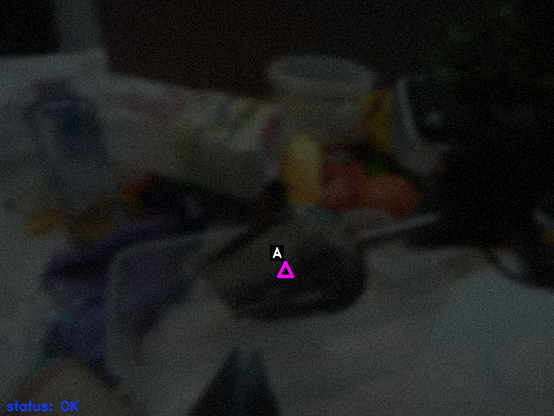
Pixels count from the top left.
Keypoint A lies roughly 27.7 centimeters from the fingertips.
